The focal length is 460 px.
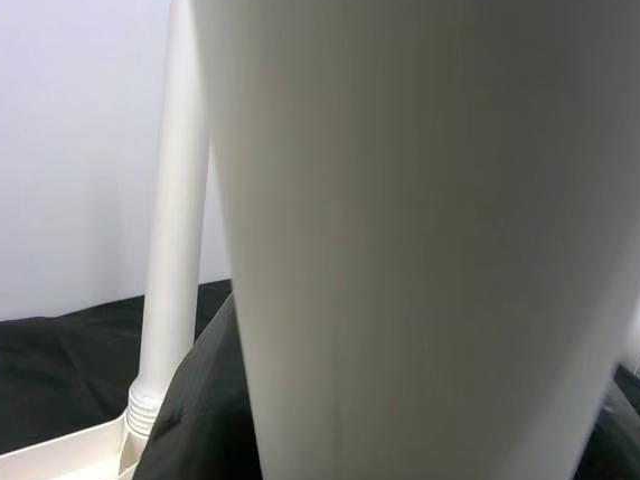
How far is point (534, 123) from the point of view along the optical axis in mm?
44

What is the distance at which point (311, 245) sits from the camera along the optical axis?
5.3 cm

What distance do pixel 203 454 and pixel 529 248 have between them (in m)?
0.049

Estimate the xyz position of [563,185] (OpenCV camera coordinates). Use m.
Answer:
(0.026, -0.006, 0.047)

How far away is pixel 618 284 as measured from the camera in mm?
60

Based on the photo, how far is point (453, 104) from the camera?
4.3cm

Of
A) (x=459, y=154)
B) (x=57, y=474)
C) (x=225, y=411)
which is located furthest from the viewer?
(x=57, y=474)

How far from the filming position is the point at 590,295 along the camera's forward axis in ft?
0.179

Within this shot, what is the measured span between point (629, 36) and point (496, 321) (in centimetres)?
3.2

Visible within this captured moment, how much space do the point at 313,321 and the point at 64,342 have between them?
1.890 ft

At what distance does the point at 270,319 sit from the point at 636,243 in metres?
0.050

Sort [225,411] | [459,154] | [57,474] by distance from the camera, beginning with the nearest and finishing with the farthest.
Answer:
[459,154]
[225,411]
[57,474]

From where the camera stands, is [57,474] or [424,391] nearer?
[424,391]

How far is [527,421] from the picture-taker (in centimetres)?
5.7

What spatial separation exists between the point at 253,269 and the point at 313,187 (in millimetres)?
16

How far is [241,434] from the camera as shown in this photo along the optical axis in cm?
6.6

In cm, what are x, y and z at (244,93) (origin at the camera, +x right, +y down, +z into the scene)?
(-0.8, -1.6, 4.9)

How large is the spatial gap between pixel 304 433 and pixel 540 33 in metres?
0.055

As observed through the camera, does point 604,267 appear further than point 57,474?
No

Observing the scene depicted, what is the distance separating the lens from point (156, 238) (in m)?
0.306

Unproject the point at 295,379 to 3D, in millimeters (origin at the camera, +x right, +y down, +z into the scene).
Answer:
(-3, 18, 60)

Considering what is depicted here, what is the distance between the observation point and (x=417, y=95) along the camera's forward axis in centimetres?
4.3
